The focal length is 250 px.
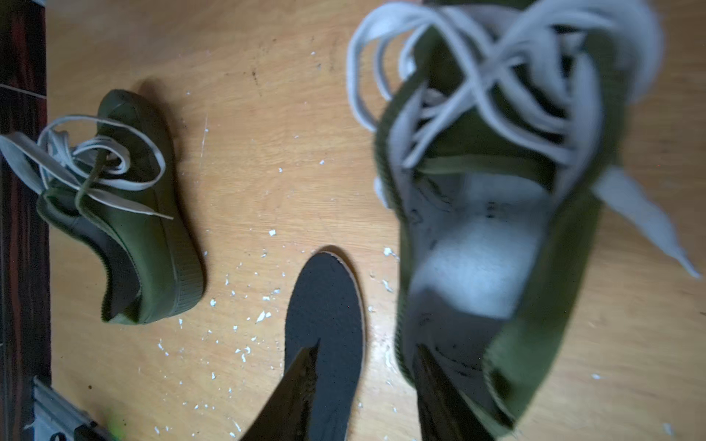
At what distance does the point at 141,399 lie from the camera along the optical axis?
1.140ft

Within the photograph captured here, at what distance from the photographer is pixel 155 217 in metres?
0.252

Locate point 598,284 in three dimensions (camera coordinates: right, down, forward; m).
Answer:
(0.137, 0.035, 0.139)

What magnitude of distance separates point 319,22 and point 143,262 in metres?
0.261

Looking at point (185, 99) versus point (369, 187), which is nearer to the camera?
point (369, 187)

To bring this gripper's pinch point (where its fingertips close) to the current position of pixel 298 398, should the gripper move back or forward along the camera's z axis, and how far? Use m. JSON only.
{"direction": "back", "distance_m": 0.020}

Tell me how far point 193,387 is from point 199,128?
0.943 ft

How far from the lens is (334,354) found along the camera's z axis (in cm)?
20.3

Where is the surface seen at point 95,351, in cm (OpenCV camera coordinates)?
(-42.5, 20.1, 40.2)

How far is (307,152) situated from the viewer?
0.718 ft

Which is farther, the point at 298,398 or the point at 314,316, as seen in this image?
the point at 314,316

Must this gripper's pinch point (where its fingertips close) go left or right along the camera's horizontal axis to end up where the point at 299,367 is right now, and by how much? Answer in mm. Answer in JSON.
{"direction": "left", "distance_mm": 19}

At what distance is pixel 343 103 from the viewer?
203 millimetres

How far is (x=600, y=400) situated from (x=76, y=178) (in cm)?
41.5

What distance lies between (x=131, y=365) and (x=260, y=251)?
306mm

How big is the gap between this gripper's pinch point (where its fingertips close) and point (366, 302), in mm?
103

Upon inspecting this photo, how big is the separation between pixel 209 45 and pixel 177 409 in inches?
16.16

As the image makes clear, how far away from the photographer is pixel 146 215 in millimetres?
246

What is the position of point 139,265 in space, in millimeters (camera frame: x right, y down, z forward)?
(-206, 42, 235)

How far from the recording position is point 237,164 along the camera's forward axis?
255 mm

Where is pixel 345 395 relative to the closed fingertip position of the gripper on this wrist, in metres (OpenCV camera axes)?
(-0.009, 0.082, 0.103)

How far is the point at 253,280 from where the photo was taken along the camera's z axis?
0.250 meters

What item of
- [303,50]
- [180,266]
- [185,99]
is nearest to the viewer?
[303,50]

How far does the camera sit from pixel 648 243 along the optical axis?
0.430 ft

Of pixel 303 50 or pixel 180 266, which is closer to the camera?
pixel 303 50

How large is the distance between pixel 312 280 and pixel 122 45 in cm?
41.9

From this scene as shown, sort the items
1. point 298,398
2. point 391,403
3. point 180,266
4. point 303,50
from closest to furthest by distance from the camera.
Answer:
point 298,398, point 391,403, point 303,50, point 180,266
